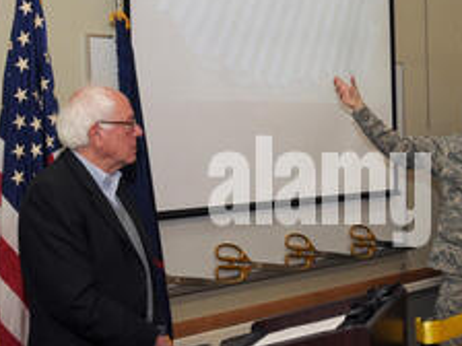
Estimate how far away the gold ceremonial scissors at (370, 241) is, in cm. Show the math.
Opposite edges: (350, 244), (391, 244)
Physical size parallel to the image plane ≈ 21.9 cm
Size in pixels = 391 - 350 = 41 px
Focal length ≈ 790 px
Distance from the camera = focal length × physical size / size in pixels = 790 × 21.9 / 41 = 422.0 cm
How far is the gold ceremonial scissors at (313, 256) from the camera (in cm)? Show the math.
Opposite edges: (285, 253), (351, 257)
Physical size parallel to the image plane ≈ 31.8 cm
Size in pixels = √((351 - 285)² + (257 - 253)²) = 66 px
Distance from the camera = focal length × physical size / size in pixels = 790 × 31.8 / 66 = 380.6 cm
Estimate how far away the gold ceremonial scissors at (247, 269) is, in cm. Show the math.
Opposite edges: (213, 269), (290, 269)
Physical size parallel to the image plane ≈ 33.8 cm
Size in pixels = 290 - 213 = 77 px
Distance from the camera = focal length × physical size / size in pixels = 790 × 33.8 / 77 = 346.8 cm
